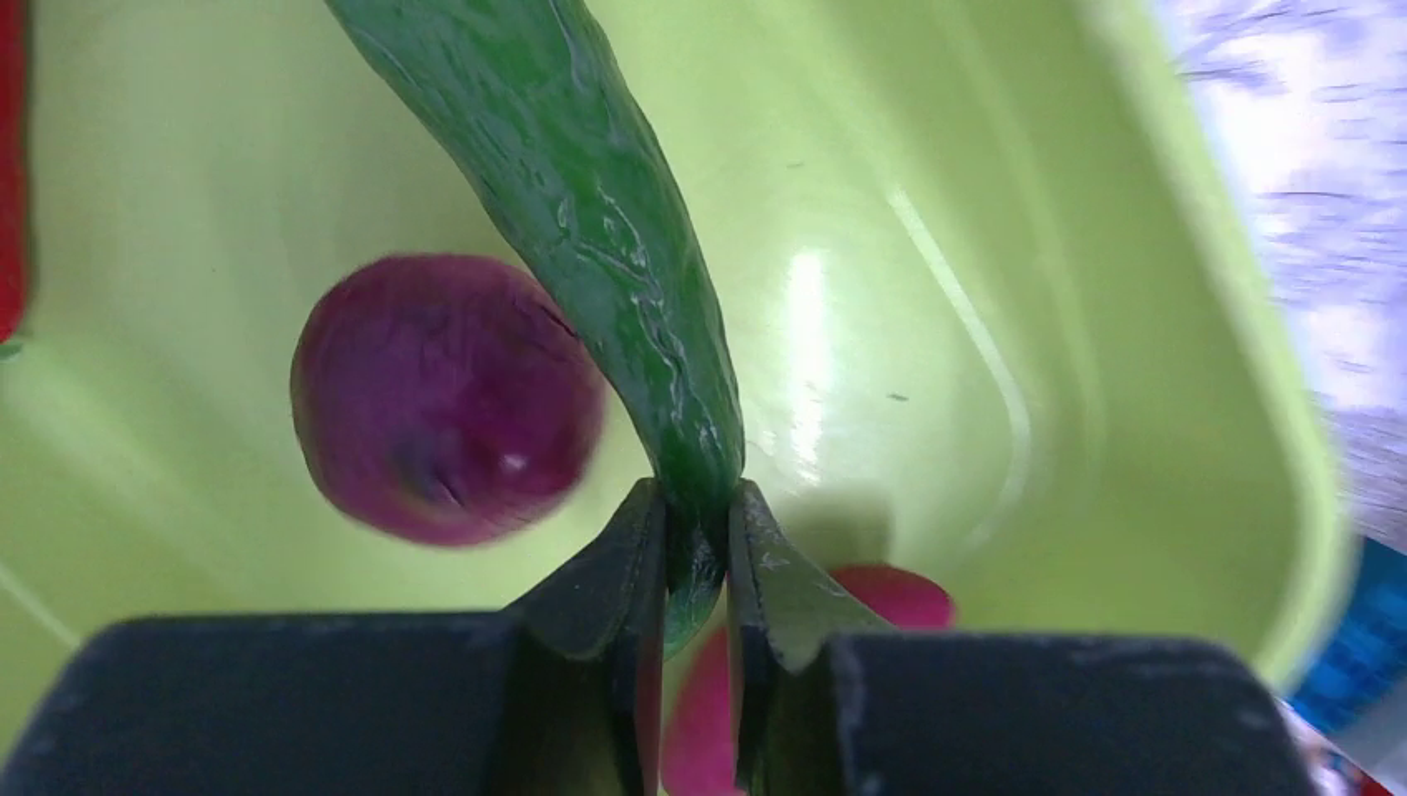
Q: The purple onion would end up on which side, left or right, if the picture were turned through 180°?
A: right
Q: If every pixel's y were replaced by height minus y, which side would the purple onion land on, left or right?
A: left
